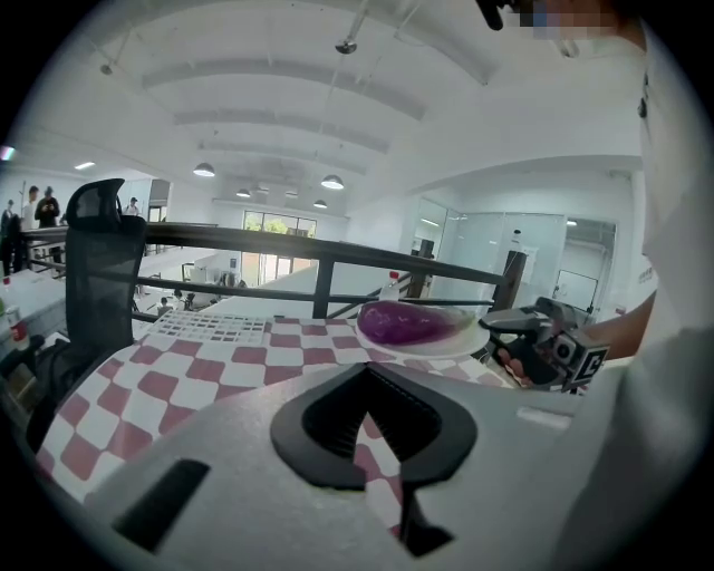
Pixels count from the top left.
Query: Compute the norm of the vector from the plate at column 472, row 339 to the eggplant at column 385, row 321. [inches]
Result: The distance is about 4 inches.
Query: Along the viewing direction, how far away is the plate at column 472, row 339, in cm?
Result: About 17 centimetres.
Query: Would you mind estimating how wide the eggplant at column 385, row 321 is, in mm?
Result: roughly 37 millimetres
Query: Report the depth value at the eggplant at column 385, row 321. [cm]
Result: That's 15 centimetres.
